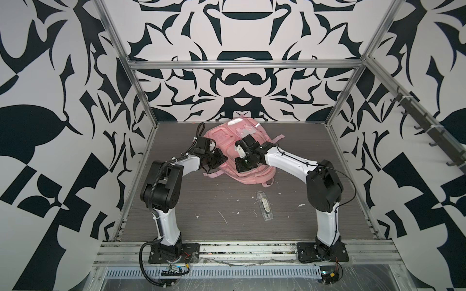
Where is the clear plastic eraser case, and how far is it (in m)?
(265, 205), 0.869 m
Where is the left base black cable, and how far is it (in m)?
(154, 241), 0.625 m
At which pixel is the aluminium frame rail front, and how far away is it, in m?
(118, 253), 0.767 m
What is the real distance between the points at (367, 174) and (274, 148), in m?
0.611
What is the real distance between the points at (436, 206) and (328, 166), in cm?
43.6
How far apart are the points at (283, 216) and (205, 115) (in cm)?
77.8
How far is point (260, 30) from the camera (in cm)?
84.1
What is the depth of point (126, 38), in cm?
87.1
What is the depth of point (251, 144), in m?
0.746
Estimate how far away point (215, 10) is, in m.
0.784
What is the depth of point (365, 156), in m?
0.951
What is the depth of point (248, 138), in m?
0.750
